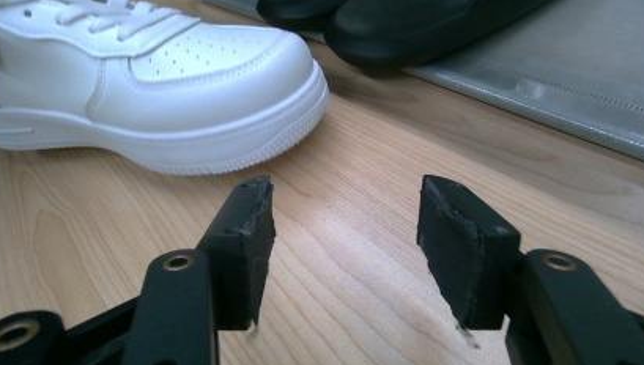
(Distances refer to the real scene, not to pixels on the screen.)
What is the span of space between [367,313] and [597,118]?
0.152 meters

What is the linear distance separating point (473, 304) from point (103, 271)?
201 millimetres

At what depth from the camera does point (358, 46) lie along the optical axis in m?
0.210

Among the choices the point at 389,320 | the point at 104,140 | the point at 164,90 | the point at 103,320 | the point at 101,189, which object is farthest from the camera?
the point at 101,189

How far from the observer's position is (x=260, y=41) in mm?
189

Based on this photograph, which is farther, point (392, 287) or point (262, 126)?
point (262, 126)

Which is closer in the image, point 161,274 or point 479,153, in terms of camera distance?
point 161,274

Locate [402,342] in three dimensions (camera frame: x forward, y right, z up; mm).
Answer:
(140, 33, -66)

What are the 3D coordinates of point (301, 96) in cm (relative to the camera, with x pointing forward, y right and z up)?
(18.7, -1.1, 4.7)

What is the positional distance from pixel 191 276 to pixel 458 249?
5.8 cm

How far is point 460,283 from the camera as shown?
7.9cm

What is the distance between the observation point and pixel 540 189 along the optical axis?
16.6cm

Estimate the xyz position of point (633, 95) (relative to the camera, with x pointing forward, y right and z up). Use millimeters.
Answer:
(179, 163, 46)

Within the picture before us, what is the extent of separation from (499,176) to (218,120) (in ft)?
0.484

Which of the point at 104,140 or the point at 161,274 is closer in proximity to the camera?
the point at 161,274

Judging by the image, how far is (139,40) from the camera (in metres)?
0.181

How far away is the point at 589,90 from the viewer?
0.187m

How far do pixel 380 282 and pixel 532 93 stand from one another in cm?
13.8

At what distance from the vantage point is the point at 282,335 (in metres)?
0.152

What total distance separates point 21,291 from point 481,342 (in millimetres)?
249

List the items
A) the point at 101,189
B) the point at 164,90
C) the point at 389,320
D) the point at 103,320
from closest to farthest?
the point at 103,320 < the point at 389,320 < the point at 164,90 < the point at 101,189

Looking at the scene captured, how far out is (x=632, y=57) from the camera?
195mm

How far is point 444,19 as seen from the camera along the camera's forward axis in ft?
0.669
